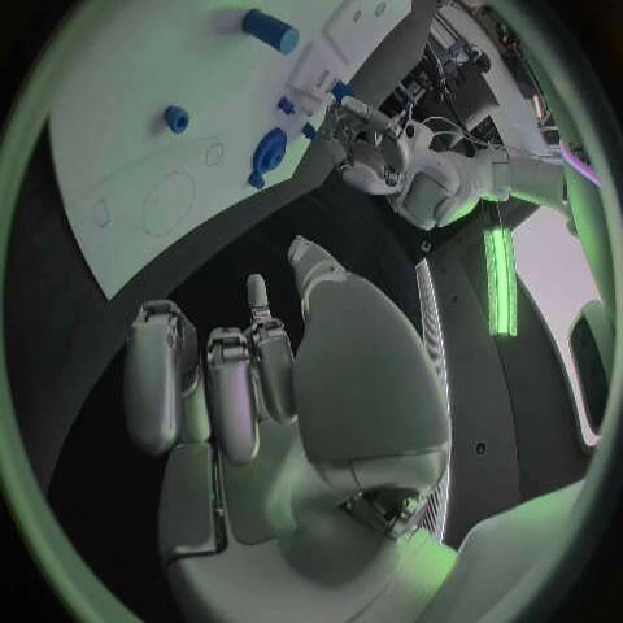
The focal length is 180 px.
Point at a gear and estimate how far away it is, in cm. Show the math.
Location: (270, 152)
Edges: (253, 186), (281, 130)
Span in pixels = √((281 − 253)² + (186 − 130)²) = 63 px
True span ≈ 7.8 cm
Distance = focal length × true span ÷ span in pixels = 180 × 7.8 ÷ 63 = 22.3 cm
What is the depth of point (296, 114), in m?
0.20
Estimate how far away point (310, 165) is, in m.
0.43
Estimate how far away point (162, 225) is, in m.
0.14
